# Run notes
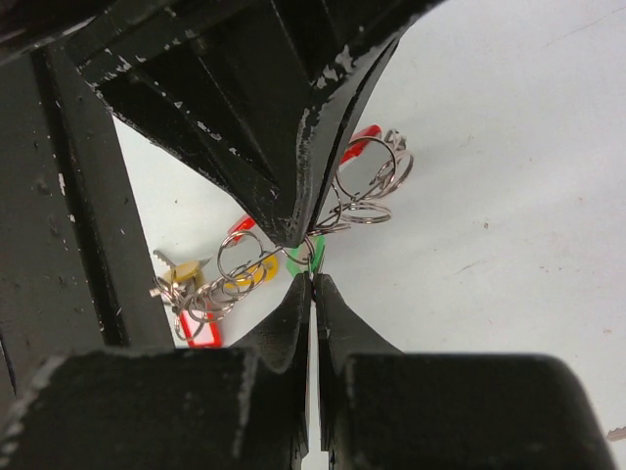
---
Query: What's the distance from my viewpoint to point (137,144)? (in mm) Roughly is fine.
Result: 271
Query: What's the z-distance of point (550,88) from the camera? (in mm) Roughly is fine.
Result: 313
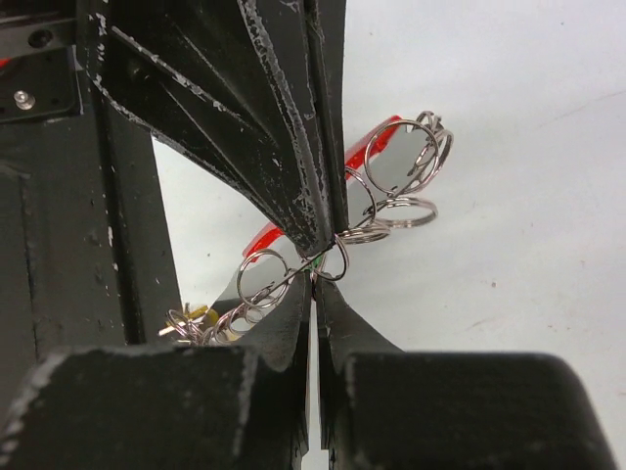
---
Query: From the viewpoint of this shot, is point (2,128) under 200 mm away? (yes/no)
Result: no
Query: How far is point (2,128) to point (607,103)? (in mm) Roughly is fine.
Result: 548
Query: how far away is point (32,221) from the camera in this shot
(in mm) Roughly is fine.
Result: 292
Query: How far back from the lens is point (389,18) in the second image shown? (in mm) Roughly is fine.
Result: 373
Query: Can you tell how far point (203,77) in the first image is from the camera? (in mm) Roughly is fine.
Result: 93
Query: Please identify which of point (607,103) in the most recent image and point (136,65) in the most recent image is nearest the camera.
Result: point (136,65) in the most recent image
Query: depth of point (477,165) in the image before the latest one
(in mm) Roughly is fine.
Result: 301
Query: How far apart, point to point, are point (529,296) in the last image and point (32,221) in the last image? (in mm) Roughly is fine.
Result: 404
